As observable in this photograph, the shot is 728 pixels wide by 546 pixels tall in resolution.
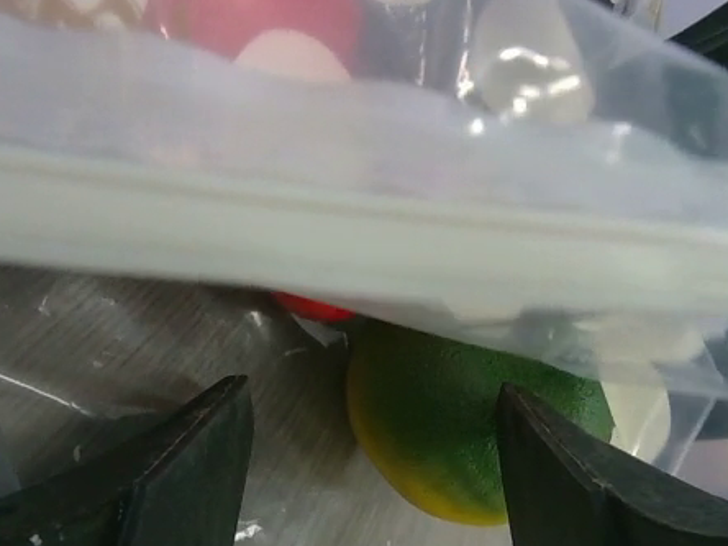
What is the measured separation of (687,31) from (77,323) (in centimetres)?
15.1

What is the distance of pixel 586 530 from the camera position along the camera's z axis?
8.0 centimetres

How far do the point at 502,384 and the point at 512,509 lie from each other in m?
0.03

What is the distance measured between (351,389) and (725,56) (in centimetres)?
11.6

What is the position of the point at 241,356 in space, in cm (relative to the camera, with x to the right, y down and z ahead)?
(-3.2, 2.2, 16.7)

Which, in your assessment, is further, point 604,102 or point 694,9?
point 694,9

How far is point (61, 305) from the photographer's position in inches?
5.21

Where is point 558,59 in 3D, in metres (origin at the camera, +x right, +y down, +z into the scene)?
(0.047, -0.051, 0.158)

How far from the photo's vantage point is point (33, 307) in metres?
0.13

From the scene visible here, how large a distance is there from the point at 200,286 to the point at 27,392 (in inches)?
1.98

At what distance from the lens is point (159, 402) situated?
0.475 ft

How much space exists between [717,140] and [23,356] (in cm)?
15.7

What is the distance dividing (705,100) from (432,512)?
11.5 centimetres

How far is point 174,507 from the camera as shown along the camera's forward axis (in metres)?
0.09

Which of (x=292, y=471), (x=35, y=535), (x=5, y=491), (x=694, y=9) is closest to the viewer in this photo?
(x=35, y=535)

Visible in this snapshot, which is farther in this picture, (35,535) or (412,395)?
(412,395)

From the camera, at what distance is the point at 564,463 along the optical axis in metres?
0.09

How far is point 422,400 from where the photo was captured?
5.96 inches

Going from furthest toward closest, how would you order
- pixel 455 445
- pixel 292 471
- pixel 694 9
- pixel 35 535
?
pixel 694 9 → pixel 292 471 → pixel 455 445 → pixel 35 535

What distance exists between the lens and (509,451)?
5.07 inches

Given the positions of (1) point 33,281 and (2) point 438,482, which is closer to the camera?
(1) point 33,281

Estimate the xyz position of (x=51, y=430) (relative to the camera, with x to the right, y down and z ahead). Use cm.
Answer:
(-6.1, 3.1, 12.4)

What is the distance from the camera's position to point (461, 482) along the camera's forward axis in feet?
0.49
